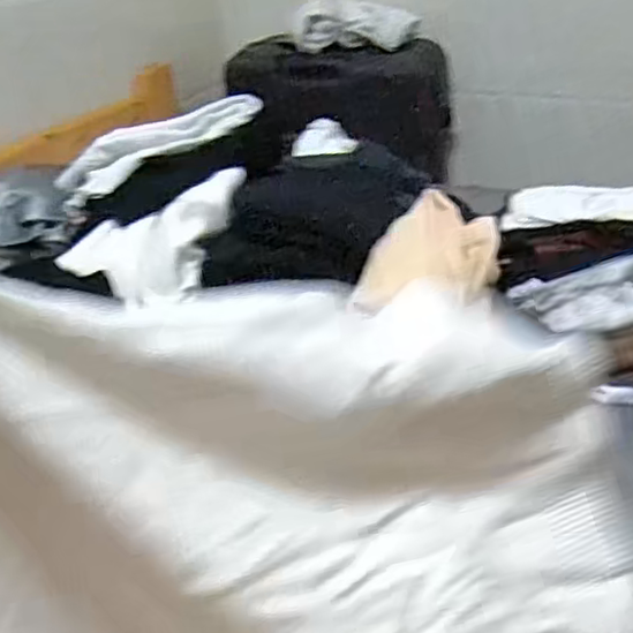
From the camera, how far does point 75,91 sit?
1.812 m

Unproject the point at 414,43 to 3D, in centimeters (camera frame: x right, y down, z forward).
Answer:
(22.7, -63.2, 173.2)

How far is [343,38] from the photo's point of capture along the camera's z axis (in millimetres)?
1622

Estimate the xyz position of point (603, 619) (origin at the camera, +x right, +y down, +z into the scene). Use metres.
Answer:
(0.186, 0.196, 0.488)

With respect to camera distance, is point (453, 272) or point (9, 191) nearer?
point (453, 272)

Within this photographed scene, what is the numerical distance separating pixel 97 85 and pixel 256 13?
44.4 centimetres

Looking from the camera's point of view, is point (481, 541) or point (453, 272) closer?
point (481, 541)

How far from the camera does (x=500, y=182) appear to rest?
1916 mm

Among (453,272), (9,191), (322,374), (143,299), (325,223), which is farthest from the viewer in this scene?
(9,191)

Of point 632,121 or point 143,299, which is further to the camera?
point 632,121

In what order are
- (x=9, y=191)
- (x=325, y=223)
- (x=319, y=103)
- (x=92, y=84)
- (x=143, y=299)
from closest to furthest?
(x=143, y=299), (x=325, y=223), (x=9, y=191), (x=319, y=103), (x=92, y=84)

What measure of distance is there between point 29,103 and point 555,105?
1.240 meters

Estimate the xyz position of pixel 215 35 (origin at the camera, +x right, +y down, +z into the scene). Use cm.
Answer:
(-26.2, -72.7, 193.2)

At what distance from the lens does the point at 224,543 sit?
1.324ft

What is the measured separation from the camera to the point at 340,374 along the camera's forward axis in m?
0.415

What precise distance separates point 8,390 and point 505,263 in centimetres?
86.5

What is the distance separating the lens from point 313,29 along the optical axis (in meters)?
1.606

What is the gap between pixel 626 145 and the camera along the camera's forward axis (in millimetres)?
1706

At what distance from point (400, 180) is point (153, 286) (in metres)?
0.432

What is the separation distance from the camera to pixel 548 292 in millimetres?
1027

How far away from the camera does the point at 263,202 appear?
3.620 feet

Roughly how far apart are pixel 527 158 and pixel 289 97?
62.3cm
